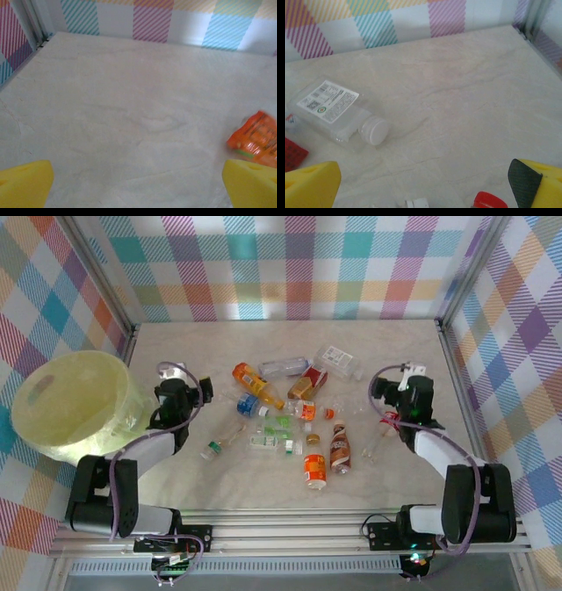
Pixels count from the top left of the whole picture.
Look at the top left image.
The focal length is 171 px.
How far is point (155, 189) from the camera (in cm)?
20.5
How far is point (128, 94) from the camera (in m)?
0.307
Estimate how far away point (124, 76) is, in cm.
33.9
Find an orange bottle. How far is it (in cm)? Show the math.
Position in the image: (255, 138)
Opposite edges: (252, 154), (273, 117)
Span in the image = sqrt((273 - 252)^2 + (154 - 117)^2) = 43 px
Actual span ≈ 5.2 cm
Depth = focal length * actual span / span in the image = 171 * 5.2 / 43 = 20.7 cm
